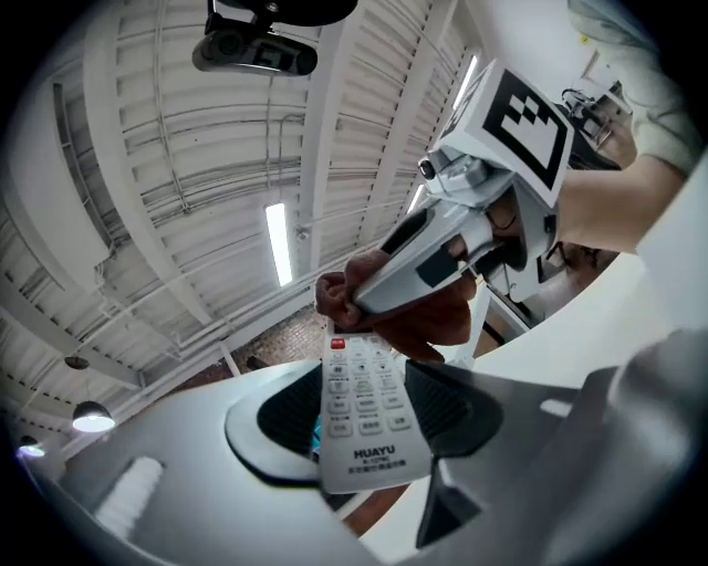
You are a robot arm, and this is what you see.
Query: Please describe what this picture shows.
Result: In a fisheye view of a room with a white beamed ceiling, a gripper is at a white remote control while a person's hand holds a grey device bearing a black-and-white marker.
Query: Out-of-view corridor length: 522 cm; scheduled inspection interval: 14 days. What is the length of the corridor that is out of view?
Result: The corridor is stated to be 522 cm long.
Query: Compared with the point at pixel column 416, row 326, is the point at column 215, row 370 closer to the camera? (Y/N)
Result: N
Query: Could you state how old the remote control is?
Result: The age of the remote control cannot be determined from the photo.
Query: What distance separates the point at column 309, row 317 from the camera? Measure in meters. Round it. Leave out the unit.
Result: 2.8
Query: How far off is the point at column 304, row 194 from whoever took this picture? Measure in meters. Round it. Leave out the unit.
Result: 2.0
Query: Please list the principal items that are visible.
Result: Remote control, gripper, hand, grey device with marker, ceiling lights
